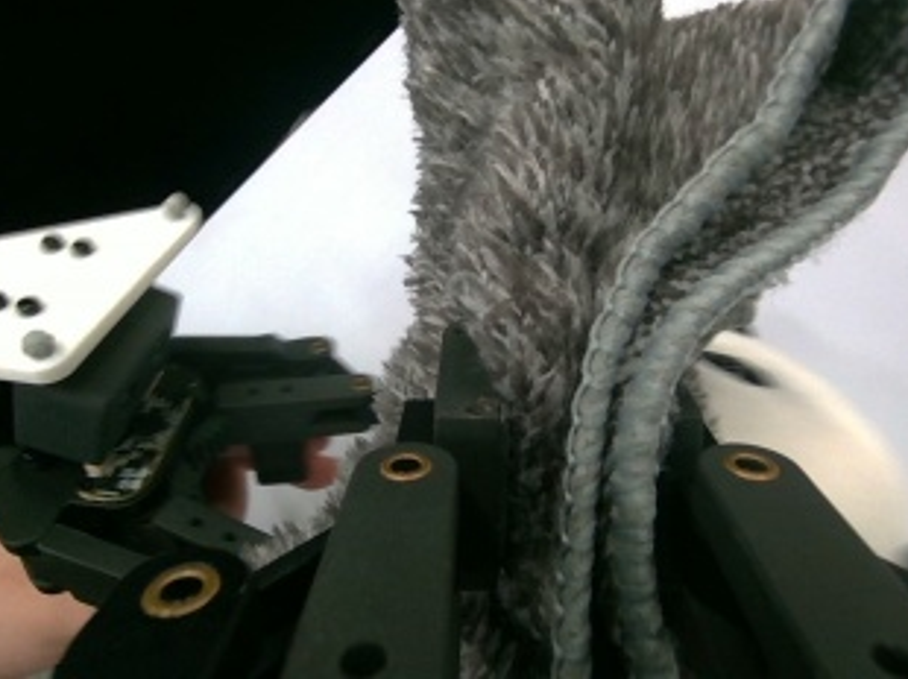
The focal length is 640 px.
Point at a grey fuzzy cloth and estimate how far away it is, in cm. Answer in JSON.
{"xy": [654, 150], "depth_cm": 9.1}
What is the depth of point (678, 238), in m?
0.078
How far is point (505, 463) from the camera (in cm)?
8.1
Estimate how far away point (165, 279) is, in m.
0.418
